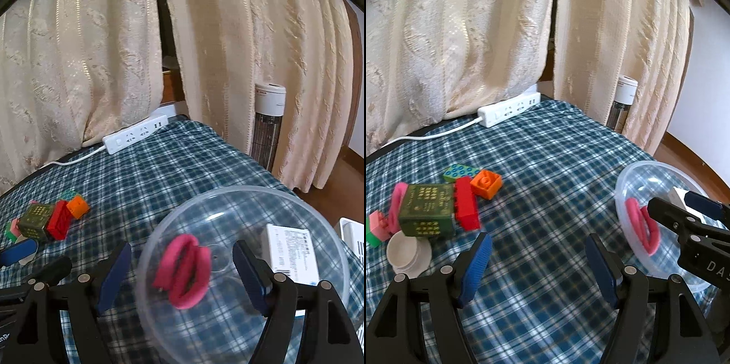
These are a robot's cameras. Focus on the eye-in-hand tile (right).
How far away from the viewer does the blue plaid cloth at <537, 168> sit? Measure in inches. 10.7 inches
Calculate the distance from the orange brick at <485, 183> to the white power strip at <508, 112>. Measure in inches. 9.5 inches
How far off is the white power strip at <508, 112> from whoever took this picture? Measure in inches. 15.2 inches
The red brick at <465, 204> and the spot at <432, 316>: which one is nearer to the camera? The spot at <432, 316>
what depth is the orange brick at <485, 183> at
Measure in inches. 8.5 inches
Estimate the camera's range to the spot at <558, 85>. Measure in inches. 20.0 inches
